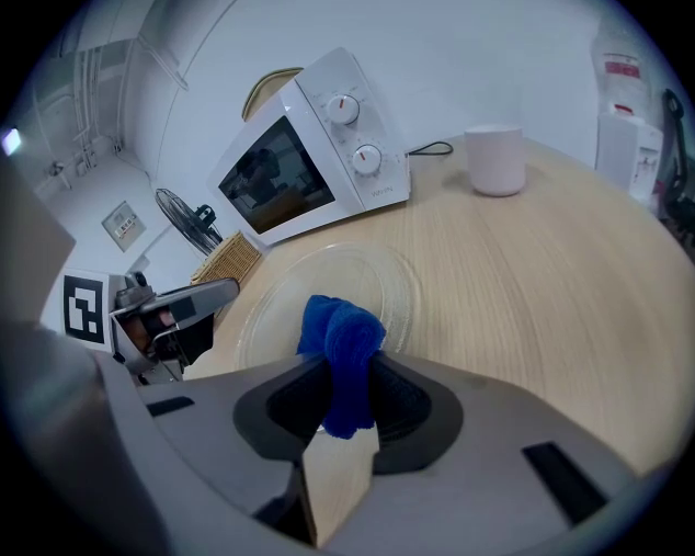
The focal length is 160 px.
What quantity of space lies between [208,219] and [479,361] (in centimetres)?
157.1

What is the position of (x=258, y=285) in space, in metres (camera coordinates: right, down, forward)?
(-0.196, 0.018, 0.341)

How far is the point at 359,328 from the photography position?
9.6 centimetres

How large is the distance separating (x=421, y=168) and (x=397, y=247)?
0.315 m

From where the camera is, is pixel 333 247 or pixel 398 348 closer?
pixel 398 348

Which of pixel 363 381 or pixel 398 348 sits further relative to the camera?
pixel 398 348

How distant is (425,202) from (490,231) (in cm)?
12.7

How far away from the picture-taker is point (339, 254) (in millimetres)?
261

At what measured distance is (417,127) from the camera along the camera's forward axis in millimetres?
533

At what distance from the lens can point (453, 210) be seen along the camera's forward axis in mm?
207

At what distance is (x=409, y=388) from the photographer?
61 millimetres

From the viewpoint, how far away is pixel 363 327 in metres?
0.096

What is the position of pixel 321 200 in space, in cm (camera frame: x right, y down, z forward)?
(-4.9, -14.7, 29.5)

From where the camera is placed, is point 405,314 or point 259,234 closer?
point 405,314

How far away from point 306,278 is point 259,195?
23.2 cm

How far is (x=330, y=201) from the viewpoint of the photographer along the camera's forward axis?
0.291 meters

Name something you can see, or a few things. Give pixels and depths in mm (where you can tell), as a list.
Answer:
- blue cloth (339, 326): 97 mm
- microwave (317, 151): 217 mm
- table (534, 270)
- glass plate (272, 310)

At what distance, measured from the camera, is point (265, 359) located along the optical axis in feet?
0.617
